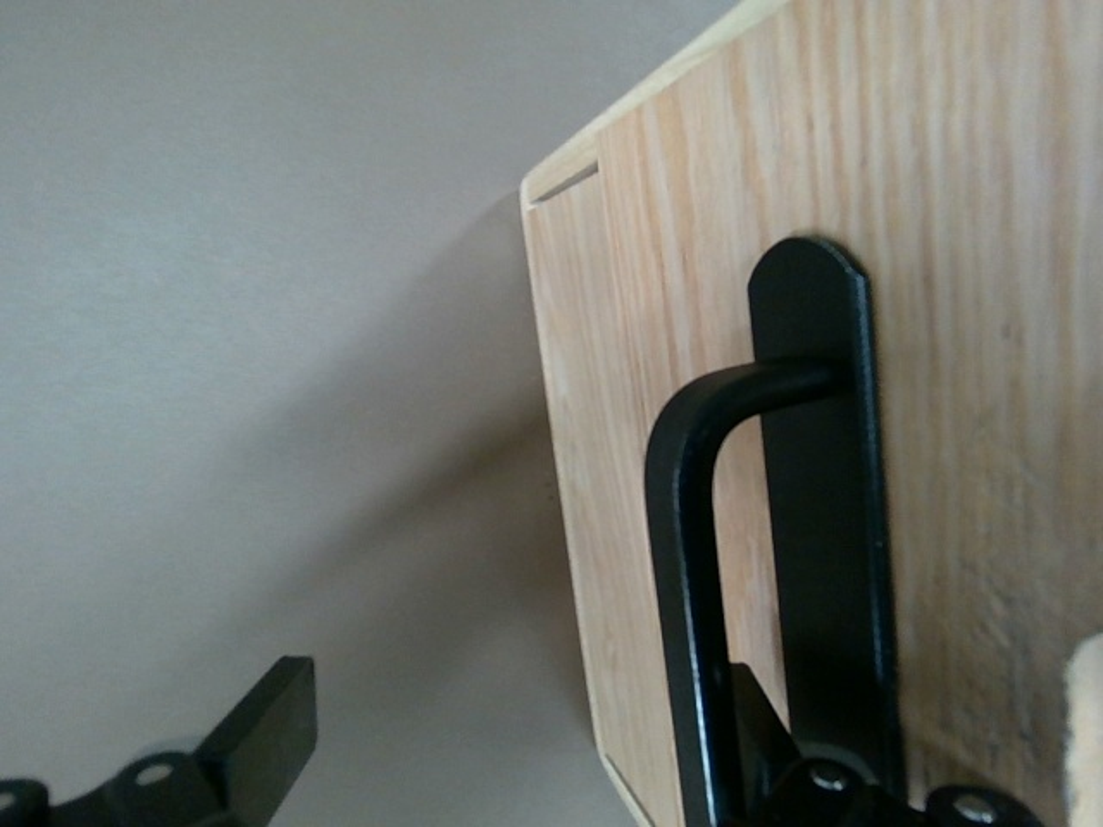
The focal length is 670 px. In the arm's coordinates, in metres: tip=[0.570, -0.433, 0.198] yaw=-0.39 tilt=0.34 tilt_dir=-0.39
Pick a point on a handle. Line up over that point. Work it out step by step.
Handle: at (690, 519)
Where the gripper would land: (408, 470)
Error right in the picture ≈ 0.020 m
Error up in the picture ≈ 0.043 m, after correcting for the viewing angle (in raw pixels, the point is below the landing spot)
Picture right, in the arm's axes = (cos(yaw), sin(yaw)) = (cos(-0.39), sin(-0.39)) = (0.925, -0.380)
Picture up, in the arm's axes = (-sin(yaw), cos(yaw)) = (0.380, 0.925)
Move = error right × picture right + error up × picture up = 0.020 × (0.925, -0.380) + 0.043 × (0.380, 0.925) = (0.035, 0.032) m
Target = tip + move = (0.570, -0.433) + (0.035, 0.032) = (0.605, -0.401) m
Length of the move = √(0.035² + 0.032²) = 0.047 m
Lined up before moving (within 0.02 m)? 0.047 ≥ 0.02, so no
